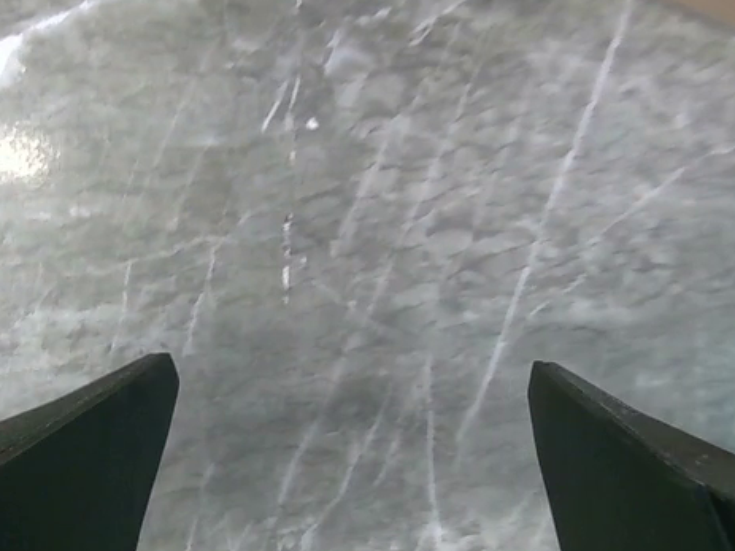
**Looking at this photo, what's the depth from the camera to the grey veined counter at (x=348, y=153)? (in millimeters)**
Roughly 292 mm.

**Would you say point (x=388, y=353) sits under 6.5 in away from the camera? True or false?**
False.

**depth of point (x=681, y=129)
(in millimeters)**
386 mm.

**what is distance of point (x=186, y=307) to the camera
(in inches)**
10.3 in.

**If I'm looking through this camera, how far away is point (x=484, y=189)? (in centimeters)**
Depth: 32.4 cm.

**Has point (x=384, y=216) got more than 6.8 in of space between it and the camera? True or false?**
True.

